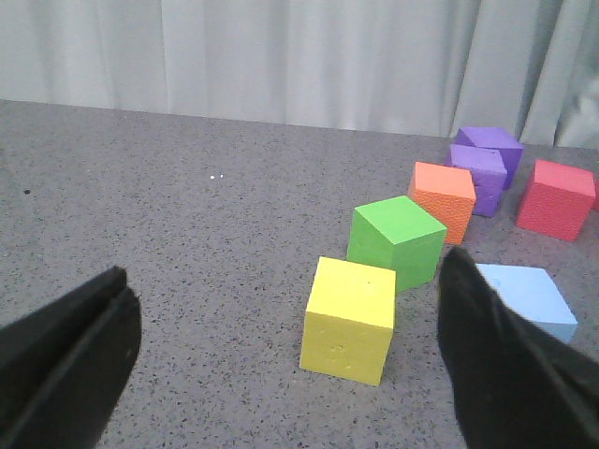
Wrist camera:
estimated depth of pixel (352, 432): 0.305 m
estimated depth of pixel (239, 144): 0.651 m
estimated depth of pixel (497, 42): 0.633 m
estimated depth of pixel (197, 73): 0.685 m
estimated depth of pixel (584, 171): 0.516 m
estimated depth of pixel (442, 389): 0.338 m
